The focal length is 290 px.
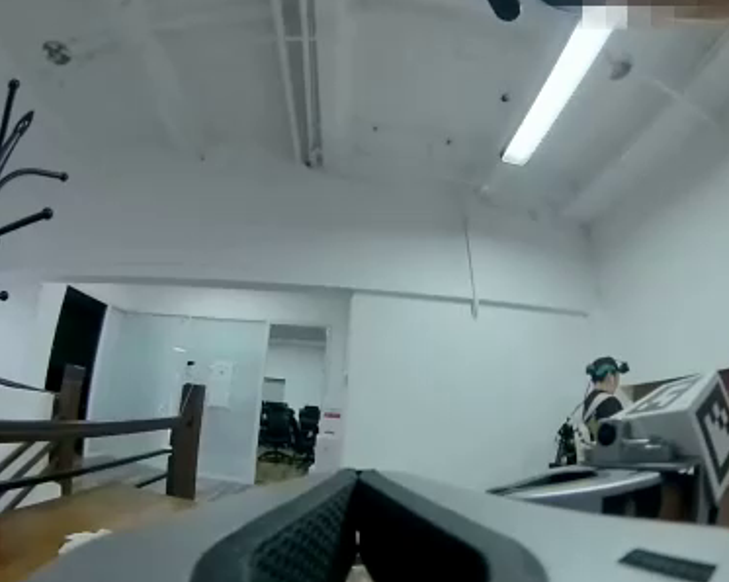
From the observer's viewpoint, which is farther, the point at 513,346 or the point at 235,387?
the point at 235,387

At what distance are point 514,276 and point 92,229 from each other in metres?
4.21

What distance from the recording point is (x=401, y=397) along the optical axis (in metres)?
2.20

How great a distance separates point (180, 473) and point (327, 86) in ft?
10.17

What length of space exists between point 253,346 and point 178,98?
125.56 inches

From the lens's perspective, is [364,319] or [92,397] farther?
[92,397]

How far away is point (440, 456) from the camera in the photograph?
2.08 meters

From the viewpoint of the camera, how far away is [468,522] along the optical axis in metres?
0.06

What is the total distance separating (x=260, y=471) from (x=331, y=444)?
1900mm

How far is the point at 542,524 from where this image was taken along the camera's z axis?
0.182ft

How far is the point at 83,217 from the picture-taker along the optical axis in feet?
7.95

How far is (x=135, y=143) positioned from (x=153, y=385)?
3.27 m

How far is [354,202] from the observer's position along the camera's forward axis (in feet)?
8.84

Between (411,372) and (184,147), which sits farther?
(184,147)

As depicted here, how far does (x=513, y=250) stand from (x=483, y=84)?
145.3cm

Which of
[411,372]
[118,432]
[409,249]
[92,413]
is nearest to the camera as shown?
[118,432]

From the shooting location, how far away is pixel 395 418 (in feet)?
7.02

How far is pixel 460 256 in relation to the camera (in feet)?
8.53

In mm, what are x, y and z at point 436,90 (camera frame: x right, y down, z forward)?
(568, -1564, 2106)

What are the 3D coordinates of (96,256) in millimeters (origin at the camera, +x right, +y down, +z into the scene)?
(-2619, -418, 2307)

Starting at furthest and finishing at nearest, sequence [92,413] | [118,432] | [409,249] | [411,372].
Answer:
[92,413] > [409,249] > [411,372] > [118,432]

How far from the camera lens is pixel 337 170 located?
277.3cm

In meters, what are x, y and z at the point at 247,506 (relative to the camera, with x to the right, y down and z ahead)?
(-0.034, 0.063, 0.069)
